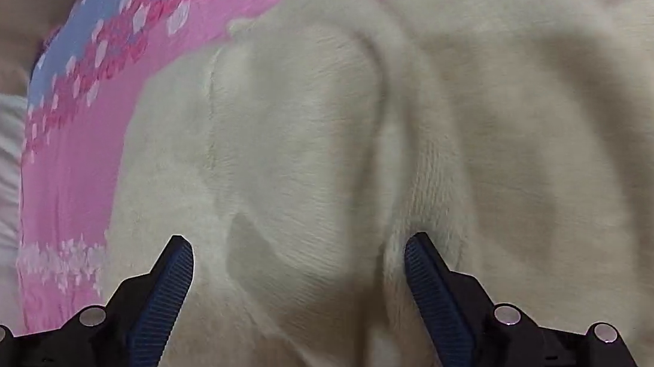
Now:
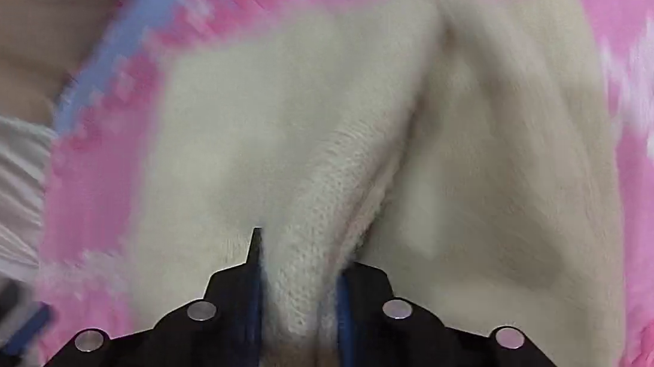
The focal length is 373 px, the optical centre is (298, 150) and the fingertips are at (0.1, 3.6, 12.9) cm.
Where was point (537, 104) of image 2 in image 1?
[642, 119]
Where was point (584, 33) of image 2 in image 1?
out of view
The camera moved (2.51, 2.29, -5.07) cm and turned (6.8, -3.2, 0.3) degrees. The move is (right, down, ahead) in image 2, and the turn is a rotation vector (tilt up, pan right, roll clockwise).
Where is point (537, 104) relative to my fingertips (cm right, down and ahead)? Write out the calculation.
Match in image 1: (642, 119)
Lens distortion: too large to triangulate
Depth ≈ 12.7 cm
Right of the camera ≈ 9.6 cm
Down from the camera ≈ -1.8 cm
Offset = (right, down, depth) - fingertips = (9.6, -1.8, 12.7) - (0.1, 3.6, 12.9) = (9.5, -5.4, -0.2) cm
Between the fingers? no
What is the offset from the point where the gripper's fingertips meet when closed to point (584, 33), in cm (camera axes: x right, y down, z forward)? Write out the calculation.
Match in image 1: out of view, so can't triangulate
Depth ≈ 13.4 cm
Right of the camera ≈ 13.8 cm
Down from the camera ≈ -5.7 cm
Offset = (right, down, depth) - fingertips = (13.8, -5.7, 13.4) - (0.1, 3.6, 12.9) = (13.7, -9.3, 0.5) cm
Between the fingers? no
